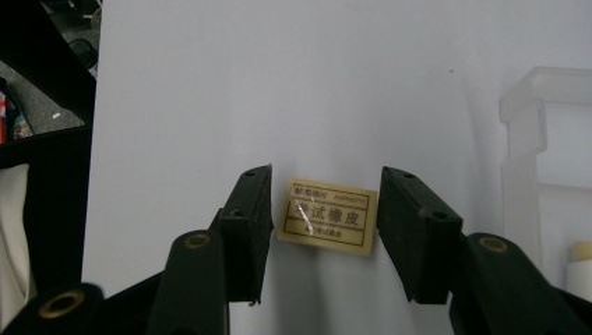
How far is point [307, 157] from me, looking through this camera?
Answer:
approx. 12.5 cm
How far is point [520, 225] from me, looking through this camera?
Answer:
approx. 10.7 cm
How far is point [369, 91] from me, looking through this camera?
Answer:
approx. 13.0 cm
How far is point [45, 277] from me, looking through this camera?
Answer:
approx. 21.9 cm
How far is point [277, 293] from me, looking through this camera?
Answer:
approx. 11.2 cm
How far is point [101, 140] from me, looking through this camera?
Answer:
approx. 13.5 cm
